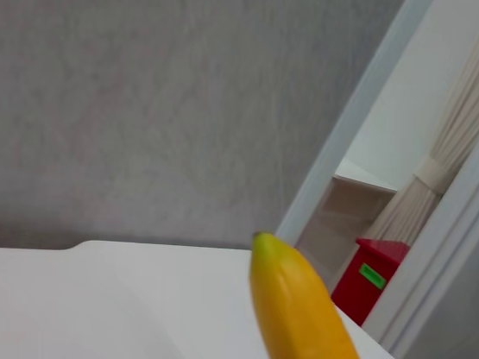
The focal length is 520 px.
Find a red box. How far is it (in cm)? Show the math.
Position in the image: (369, 277)
Edges: (349, 264), (385, 286)
Span in the image = √((385 − 349)² + (286 − 264)²) = 42 px
True span ≈ 12.4 cm
Depth = focal length × true span ÷ span in the image = 520 × 12.4 ÷ 42 = 153.5 cm
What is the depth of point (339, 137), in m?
0.850
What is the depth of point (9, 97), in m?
0.504
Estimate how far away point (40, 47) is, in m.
0.499
